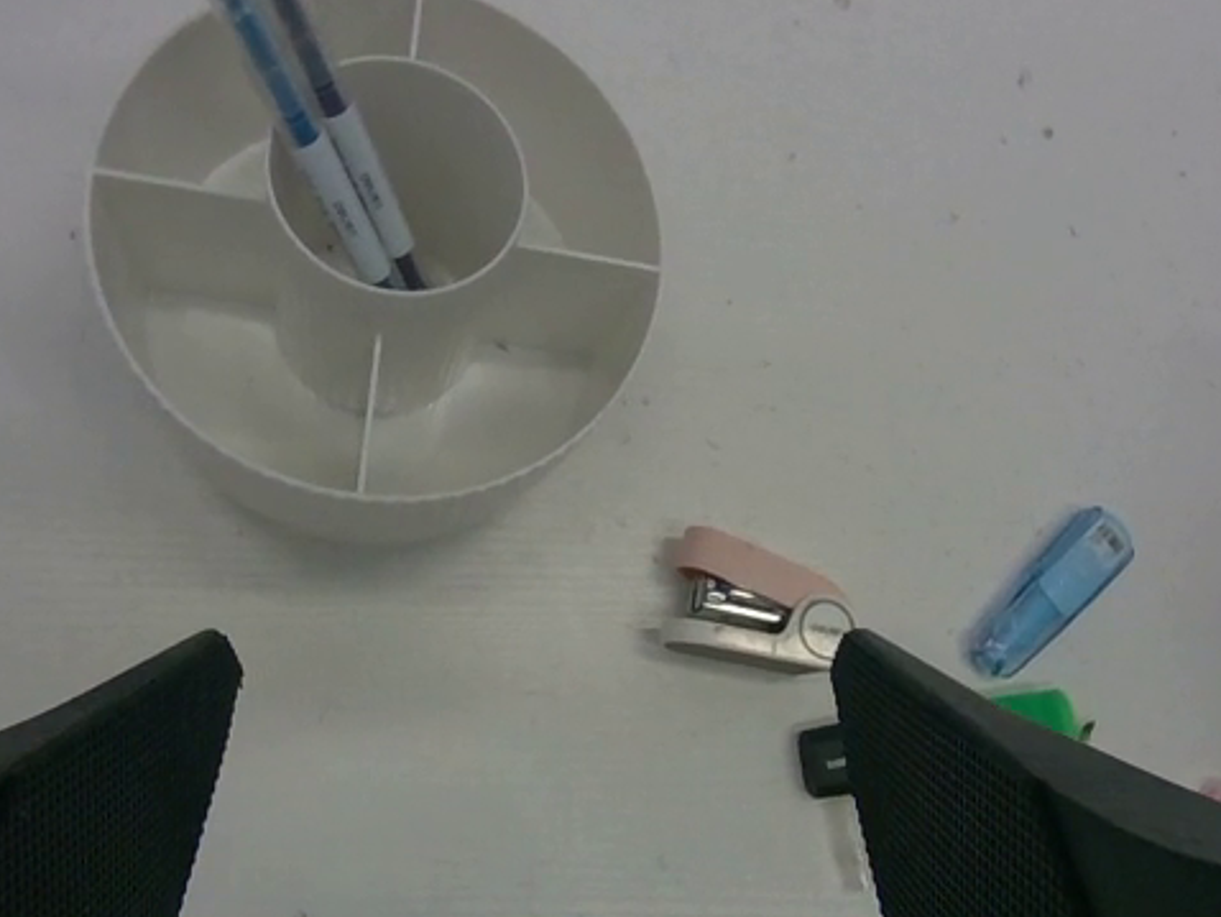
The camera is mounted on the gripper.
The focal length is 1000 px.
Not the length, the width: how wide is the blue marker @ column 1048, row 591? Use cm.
2.5 cm
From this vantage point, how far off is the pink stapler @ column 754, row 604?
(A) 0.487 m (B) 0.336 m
(B)
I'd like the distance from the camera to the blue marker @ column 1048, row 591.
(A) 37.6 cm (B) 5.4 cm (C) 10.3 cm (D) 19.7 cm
(A)
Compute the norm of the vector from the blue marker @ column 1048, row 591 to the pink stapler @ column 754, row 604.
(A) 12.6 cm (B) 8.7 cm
(A)
